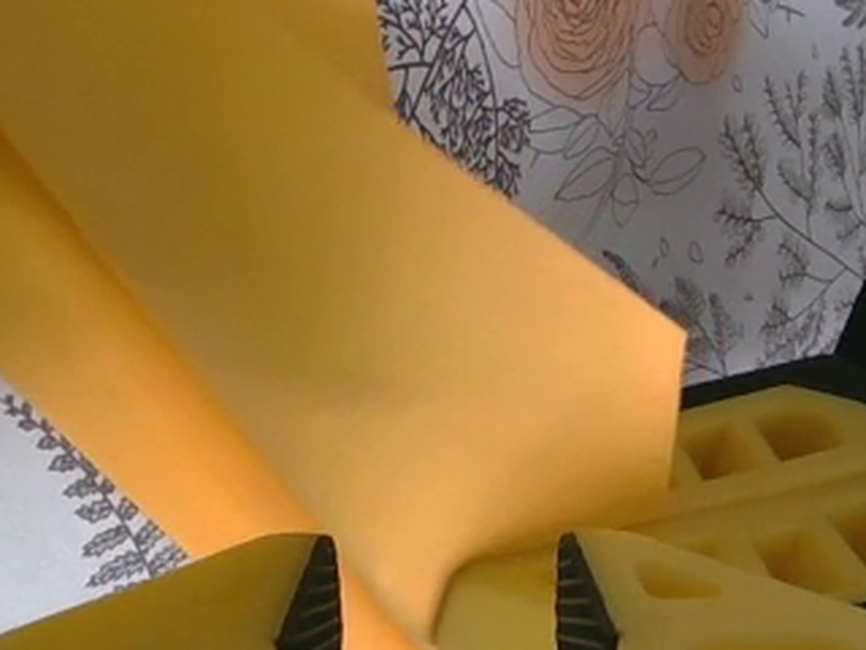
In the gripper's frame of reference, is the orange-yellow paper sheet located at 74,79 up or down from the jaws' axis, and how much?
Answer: 1.4 inches up.
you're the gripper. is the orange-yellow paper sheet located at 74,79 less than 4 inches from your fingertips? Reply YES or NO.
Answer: YES.
